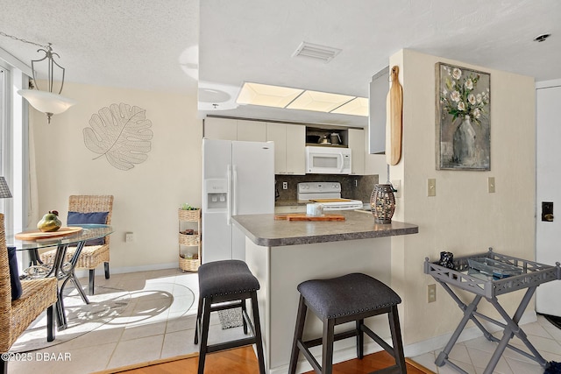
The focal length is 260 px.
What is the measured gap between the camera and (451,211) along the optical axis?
190cm

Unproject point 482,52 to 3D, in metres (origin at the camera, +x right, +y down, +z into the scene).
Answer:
(1.37, -0.92, 1.78)

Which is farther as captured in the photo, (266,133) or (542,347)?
(266,133)

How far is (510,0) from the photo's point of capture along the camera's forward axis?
1274 mm

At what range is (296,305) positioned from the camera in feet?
5.25

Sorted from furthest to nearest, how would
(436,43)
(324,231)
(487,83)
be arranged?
(487,83) → (436,43) → (324,231)

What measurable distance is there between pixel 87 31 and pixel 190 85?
1233 mm

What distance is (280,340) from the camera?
1.57 m

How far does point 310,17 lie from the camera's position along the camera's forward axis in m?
1.41

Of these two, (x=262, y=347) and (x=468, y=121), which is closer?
(x=262, y=347)

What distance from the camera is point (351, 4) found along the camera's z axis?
131 centimetres

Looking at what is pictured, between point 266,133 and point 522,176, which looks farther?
point 266,133

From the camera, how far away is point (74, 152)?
3.21 metres

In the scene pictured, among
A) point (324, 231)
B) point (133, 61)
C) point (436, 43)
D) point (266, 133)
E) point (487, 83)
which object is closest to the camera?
point (324, 231)

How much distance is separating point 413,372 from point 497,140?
1780 mm

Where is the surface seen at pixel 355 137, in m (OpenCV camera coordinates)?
(1.18, -0.79, 4.13)

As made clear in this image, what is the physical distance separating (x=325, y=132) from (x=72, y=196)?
3.56 m

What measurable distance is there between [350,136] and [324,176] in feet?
2.45

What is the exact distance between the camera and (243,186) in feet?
10.3

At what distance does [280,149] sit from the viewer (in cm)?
373

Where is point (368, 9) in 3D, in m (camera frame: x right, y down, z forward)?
(0.45, -0.91, 1.34)

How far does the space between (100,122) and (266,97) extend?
7.03 feet

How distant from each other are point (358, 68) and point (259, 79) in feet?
2.72
